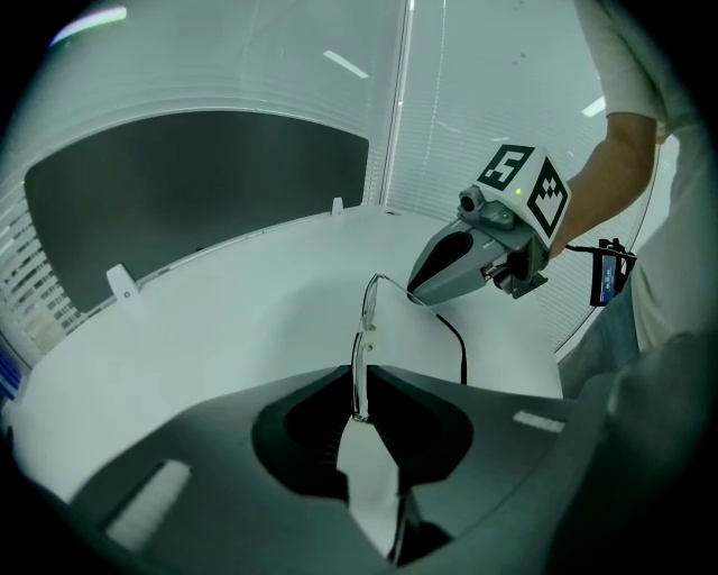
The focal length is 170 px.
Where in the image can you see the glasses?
(367, 306)

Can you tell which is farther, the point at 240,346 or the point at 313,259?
the point at 313,259

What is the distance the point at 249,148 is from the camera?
23.7 centimetres

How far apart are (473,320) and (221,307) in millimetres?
343

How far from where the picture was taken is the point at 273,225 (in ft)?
1.209

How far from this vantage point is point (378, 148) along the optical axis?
0.599m

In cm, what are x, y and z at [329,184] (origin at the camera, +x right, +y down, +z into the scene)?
(-8.7, -29.3, 44.9)

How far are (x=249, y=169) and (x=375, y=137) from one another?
538 mm

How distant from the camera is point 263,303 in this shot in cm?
19.7

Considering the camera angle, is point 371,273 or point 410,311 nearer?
point 410,311

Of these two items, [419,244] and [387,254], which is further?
[419,244]

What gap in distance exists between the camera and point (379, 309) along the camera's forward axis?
216 millimetres

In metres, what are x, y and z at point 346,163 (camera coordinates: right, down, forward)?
(-0.040, -0.377, 0.458)

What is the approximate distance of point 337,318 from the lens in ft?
0.642

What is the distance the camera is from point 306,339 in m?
0.167

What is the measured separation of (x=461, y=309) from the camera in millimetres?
232

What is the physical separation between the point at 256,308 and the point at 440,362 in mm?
222

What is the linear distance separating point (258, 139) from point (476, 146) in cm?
74.7

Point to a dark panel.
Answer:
(190, 181)
